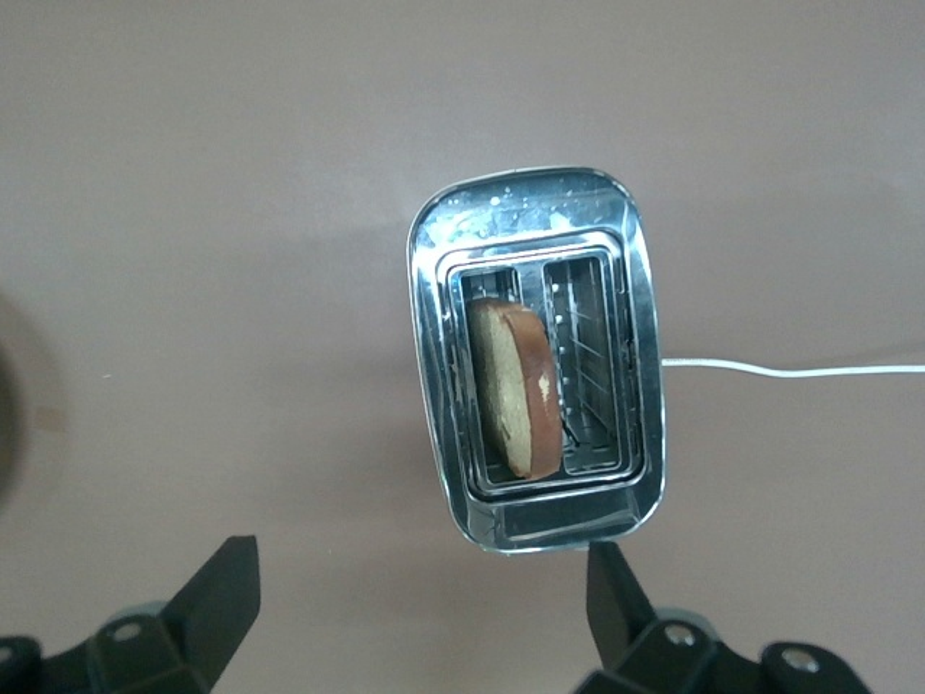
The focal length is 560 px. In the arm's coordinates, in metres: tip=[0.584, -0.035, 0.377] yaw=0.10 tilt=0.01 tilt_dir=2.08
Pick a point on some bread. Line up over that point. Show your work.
Bread: pixel (512, 354)
Where the gripper would land: (447, 408)
Offset right in the picture ≈ 0.038 m
Offset up in the picture ≈ 0.038 m
Picture right, in the arm's axes = (cos(yaw), sin(yaw)) = (cos(0.10), sin(0.10)) = (0.995, 0.100)
Picture up, in the arm's axes = (-sin(yaw), cos(yaw)) = (-0.100, 0.995)
Move = offset right × picture right + offset up × picture up = 0.038 × (0.995, 0.100) + 0.038 × (-0.100, 0.995) = (0.034, 0.042) m
Target = tip + move = (0.584, -0.035) + (0.034, 0.042) = (0.618, 0.007) m
Distance to move = √(0.034² + 0.042²) = 0.054 m
Lined up before the move (within 0.02 m)? 0.054 ≥ 0.02, so no
